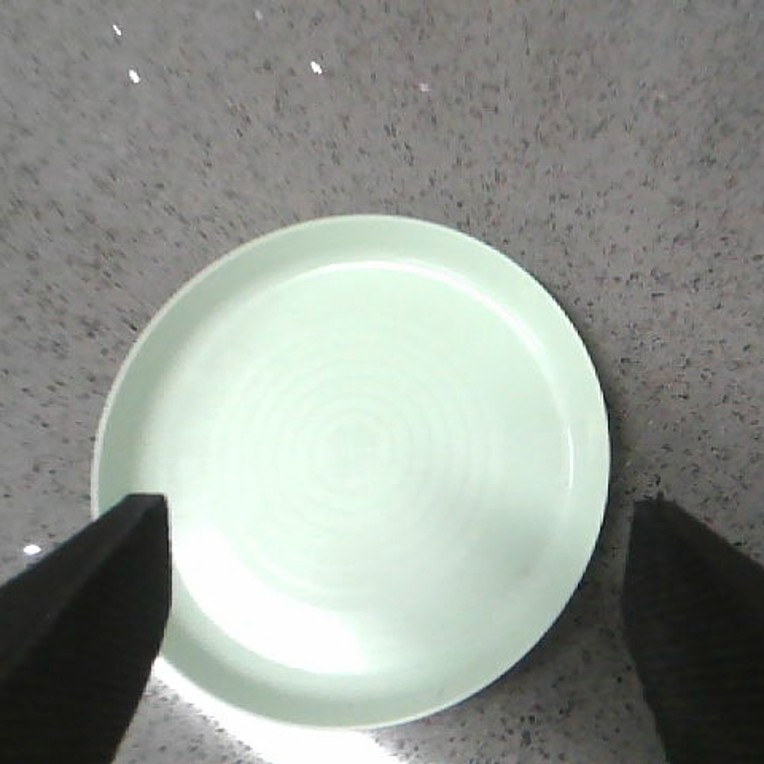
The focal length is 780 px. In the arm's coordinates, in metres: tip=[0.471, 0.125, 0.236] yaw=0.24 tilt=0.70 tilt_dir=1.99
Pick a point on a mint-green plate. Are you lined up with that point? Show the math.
Mint-green plate: pixel (350, 470)
Spot straight below the gripper: (464, 581)
Offset right in the image ≈ -0.043 m
Offset up in the image ≈ 0.040 m
Image right, in the arm's axes = (cos(yaw), sin(yaw)) = (cos(0.24), sin(0.24)) = (0.971, 0.238)
Image up, in the arm's axes = (-sin(yaw), cos(yaw)) = (-0.238, 0.971)
Move = offset right * image right + offset up * image up = -0.043 * (0.971, 0.238) + 0.040 * (-0.238, 0.971) = (-0.051, 0.029) m
New position = tip + move = (0.471, 0.125) + (-0.051, 0.029) = (0.420, 0.154) m
Length of the move = sqrt((-0.051)^2 + 0.029^2) = 0.059 m
Lined up (within 0.02 m)? 0.059 >= 0.02, so no
